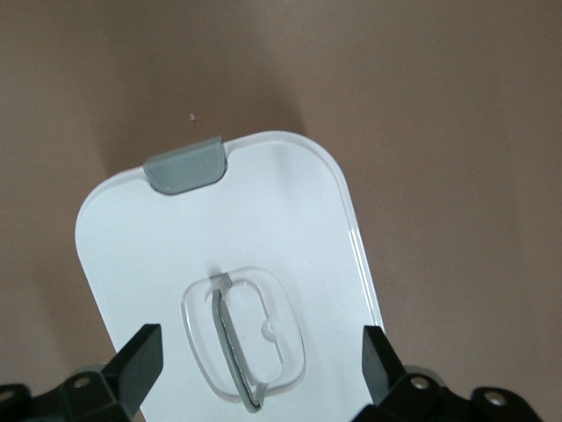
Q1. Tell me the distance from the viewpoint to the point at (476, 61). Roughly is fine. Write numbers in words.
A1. three hundred ninety millimetres

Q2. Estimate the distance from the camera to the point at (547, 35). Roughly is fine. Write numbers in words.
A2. three hundred eighty-two millimetres

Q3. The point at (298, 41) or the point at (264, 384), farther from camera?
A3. the point at (298, 41)

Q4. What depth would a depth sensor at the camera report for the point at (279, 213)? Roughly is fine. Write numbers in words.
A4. two hundred seventy-five millimetres

